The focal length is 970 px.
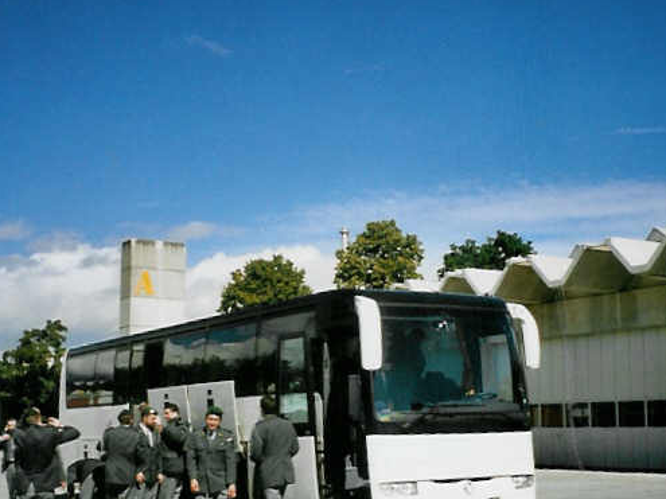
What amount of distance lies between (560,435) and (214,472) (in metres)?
19.8

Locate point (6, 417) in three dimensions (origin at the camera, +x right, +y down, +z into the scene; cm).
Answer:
(-2083, 1071, 6044)

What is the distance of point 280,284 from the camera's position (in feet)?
161

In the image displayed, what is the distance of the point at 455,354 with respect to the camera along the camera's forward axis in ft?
38.1

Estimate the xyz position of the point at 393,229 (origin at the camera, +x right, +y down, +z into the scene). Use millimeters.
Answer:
(2885, -943, 46354)

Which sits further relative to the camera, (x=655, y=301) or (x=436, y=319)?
(x=655, y=301)

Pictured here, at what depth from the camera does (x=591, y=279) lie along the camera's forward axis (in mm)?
26963

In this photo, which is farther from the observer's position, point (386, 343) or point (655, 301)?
point (655, 301)

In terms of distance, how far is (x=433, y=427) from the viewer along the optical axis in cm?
1098

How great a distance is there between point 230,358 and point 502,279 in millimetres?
16820

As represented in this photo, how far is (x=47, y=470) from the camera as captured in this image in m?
9.83

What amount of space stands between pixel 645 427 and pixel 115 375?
49.9ft

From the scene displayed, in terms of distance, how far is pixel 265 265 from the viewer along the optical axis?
49.2m

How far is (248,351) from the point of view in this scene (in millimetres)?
13474

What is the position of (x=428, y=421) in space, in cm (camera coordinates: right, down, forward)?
(109, 197, 1097)

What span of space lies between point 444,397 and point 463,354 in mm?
658

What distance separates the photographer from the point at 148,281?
28.5 metres

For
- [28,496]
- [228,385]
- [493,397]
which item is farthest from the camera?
[228,385]

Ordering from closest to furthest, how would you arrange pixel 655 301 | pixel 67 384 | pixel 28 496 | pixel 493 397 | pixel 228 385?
pixel 28 496 < pixel 493 397 < pixel 228 385 < pixel 67 384 < pixel 655 301

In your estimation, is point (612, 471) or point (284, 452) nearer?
point (284, 452)

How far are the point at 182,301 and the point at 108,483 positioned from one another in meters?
17.3

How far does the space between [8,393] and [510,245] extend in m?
35.9

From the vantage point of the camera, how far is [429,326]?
11602mm
